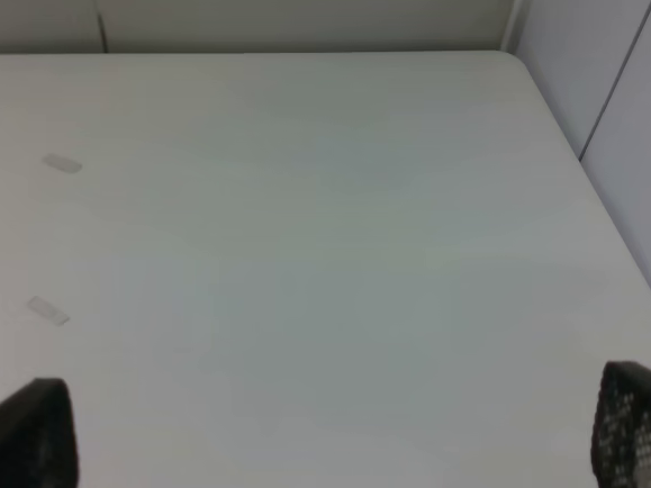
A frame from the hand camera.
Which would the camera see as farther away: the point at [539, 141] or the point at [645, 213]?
point at [539, 141]

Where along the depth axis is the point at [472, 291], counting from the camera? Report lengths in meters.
0.479

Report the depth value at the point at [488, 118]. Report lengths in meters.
0.624

